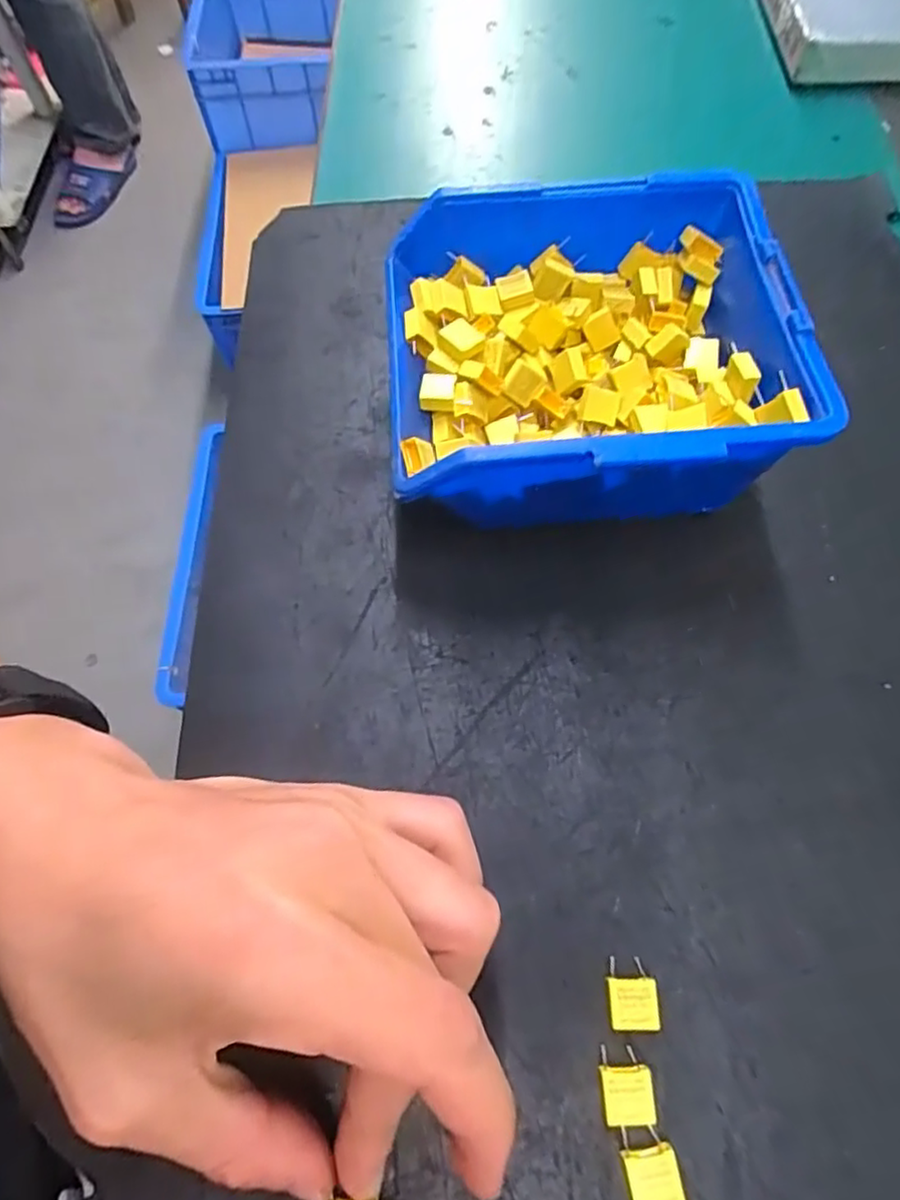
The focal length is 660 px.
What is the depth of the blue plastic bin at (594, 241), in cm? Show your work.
Edge pixels: (389, 402), (846, 402)
True span ≈ 16.7 cm
Span in pixels = 846 − 389 = 457 px
Depth = focal length × true span / span in pixels = 660 × 16.7 / 457 = 24.1 cm
